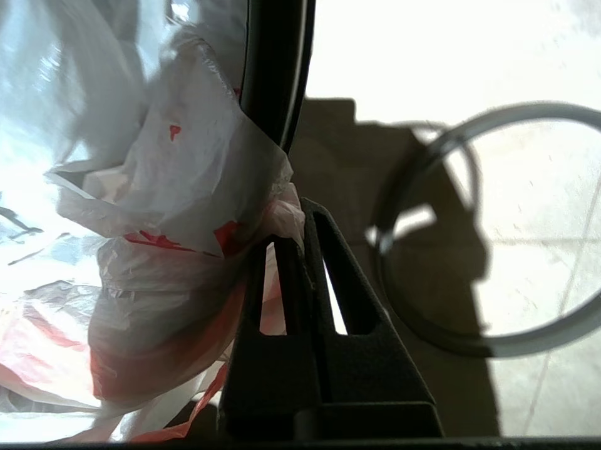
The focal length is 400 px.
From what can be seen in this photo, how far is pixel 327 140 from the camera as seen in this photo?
362 millimetres

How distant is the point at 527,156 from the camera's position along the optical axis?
373mm

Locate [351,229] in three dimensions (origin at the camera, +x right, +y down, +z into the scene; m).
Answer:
(0.048, 0.005, 0.399)

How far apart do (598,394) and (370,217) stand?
0.342m

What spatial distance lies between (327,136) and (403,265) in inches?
5.93

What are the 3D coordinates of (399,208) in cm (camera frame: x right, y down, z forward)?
(9.1, -1.5, 38.7)

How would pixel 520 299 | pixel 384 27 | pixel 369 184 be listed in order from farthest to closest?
pixel 520 299 > pixel 369 184 > pixel 384 27

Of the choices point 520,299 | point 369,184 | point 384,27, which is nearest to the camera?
point 384,27

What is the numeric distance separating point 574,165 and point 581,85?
0.225ft

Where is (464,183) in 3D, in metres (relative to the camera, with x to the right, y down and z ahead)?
(0.147, -0.037, 0.380)

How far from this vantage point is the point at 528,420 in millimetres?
496

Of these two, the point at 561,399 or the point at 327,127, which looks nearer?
the point at 327,127

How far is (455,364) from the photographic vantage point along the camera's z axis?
0.463 meters

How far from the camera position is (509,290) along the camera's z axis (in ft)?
1.399

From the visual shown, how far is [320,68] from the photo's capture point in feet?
1.112

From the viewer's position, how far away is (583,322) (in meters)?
0.432

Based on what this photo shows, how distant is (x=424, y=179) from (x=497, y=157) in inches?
2.52

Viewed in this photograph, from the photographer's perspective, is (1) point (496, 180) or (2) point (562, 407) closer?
(1) point (496, 180)

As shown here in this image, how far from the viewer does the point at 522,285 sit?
42.4 centimetres

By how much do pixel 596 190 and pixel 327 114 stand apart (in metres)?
0.255

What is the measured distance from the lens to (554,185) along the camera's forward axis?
0.384 metres

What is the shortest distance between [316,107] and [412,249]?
166 mm
